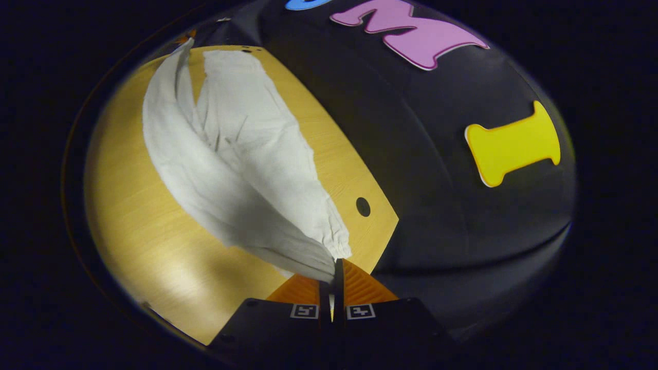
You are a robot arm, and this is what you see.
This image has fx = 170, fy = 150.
From the camera, the black wall at pixel (452, 236) is more distant than the surface at (267, 201) by 163 mm.
Between the gathered waist at pixel (337, 246) and the black wall at pixel (452, 236), the distance is 392 mm.
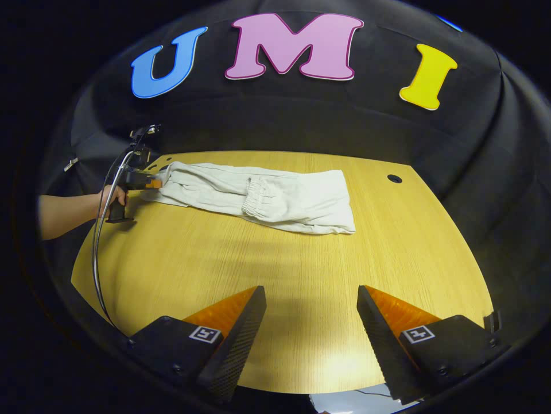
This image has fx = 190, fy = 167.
Between the white trousers at pixel (264, 198) and the surface at (258, 190), the distance is 25 mm.
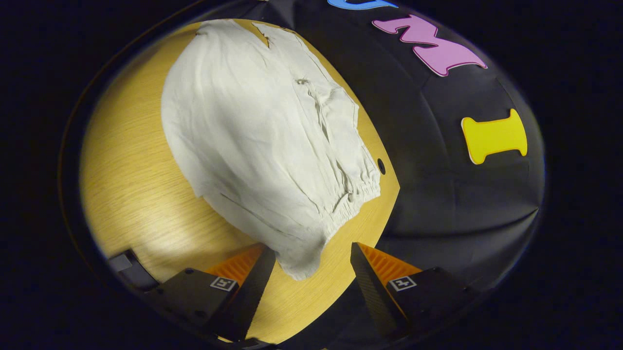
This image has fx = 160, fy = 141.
Between the trousers at pixel (263, 146) and the surface at (267, 87), the distance is 110 mm.
